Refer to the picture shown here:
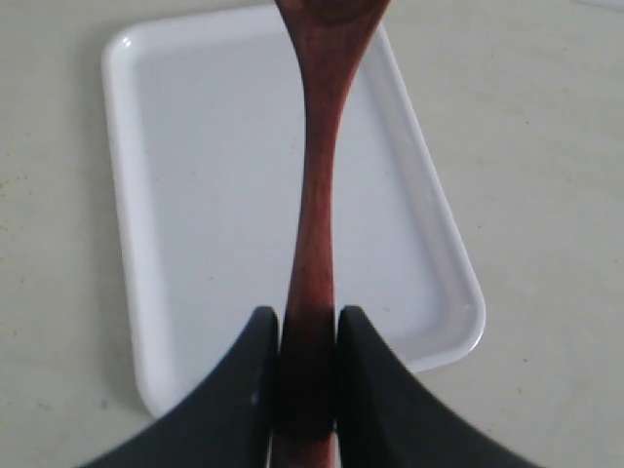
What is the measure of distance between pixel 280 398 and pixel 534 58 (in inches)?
13.90

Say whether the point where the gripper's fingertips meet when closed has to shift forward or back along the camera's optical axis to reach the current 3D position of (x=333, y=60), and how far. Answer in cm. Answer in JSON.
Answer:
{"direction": "forward", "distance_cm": 2.1}

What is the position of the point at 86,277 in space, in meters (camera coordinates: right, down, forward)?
(-0.130, 0.037, 0.283)

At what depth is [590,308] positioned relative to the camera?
0.968 ft

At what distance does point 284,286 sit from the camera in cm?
28.6

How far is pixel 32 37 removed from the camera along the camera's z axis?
1.118ft

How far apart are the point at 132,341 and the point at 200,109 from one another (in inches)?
6.11

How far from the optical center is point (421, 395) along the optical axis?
79 mm

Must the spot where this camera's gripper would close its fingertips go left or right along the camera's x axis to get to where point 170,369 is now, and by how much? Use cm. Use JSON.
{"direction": "left", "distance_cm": 7.5}

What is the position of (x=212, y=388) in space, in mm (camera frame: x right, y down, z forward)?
(-16, 29, 79)

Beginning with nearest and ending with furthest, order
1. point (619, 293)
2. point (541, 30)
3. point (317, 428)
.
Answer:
point (317, 428) < point (619, 293) < point (541, 30)

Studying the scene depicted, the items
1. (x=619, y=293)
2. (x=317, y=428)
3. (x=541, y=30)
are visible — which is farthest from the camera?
(x=541, y=30)

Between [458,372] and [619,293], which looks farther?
[619,293]

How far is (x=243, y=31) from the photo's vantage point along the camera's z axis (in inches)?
13.77

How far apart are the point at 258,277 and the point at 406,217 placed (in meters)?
0.101

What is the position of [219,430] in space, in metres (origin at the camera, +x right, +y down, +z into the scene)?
(-0.013, 0.030, 0.067)

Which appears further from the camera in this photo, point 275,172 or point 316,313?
point 275,172

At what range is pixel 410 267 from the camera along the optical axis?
0.296 meters

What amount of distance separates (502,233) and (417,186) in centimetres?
6.1

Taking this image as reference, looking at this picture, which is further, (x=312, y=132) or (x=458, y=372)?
(x=458, y=372)

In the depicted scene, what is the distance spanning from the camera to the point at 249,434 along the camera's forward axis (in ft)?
0.218

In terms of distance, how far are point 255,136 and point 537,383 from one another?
0.748 feet

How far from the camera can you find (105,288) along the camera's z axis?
0.922 ft

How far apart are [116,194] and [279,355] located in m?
0.234

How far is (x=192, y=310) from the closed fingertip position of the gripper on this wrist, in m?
0.173

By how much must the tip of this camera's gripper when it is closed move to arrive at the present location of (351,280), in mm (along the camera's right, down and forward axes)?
(26, 9, 170)

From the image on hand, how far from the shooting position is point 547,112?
346 mm
